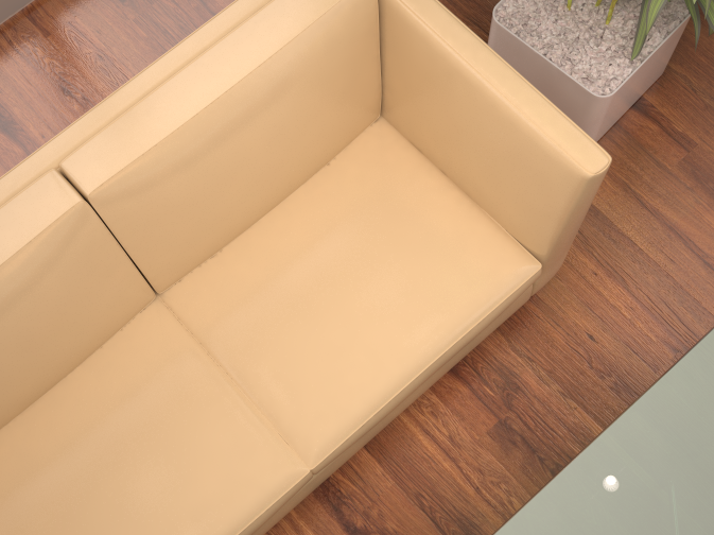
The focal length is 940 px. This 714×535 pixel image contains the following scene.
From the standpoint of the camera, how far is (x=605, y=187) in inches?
112

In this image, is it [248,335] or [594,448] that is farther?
[248,335]

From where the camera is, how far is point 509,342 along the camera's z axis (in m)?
2.67

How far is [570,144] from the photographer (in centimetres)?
200

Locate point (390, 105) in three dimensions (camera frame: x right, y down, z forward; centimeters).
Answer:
(9, -41, 244)

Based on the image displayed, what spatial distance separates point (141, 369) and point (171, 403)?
0.12 meters

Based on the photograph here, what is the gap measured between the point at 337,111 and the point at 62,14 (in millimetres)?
1317

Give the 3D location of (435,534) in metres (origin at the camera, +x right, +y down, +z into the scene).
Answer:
(0.21, 0.72, 2.48)

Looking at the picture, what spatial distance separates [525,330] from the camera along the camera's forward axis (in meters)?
2.68

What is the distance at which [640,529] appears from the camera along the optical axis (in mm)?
1929

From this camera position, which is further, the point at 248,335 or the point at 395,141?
the point at 395,141

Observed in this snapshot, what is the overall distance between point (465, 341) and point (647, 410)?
1.54 feet

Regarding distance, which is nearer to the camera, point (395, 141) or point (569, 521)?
point (569, 521)

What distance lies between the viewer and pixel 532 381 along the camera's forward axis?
8.62ft

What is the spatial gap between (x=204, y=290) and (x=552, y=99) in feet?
3.87

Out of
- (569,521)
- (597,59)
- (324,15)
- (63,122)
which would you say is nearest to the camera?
(569,521)

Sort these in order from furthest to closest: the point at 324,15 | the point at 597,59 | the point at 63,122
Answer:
the point at 63,122, the point at 597,59, the point at 324,15

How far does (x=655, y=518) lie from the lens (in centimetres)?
194

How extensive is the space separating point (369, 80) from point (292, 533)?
1.21 metres

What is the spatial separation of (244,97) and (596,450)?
1.08 m

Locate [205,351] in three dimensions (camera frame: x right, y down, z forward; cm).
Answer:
(-37, 21, 228)

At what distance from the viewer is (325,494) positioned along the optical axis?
2529 mm

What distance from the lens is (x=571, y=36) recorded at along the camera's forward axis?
2704 millimetres
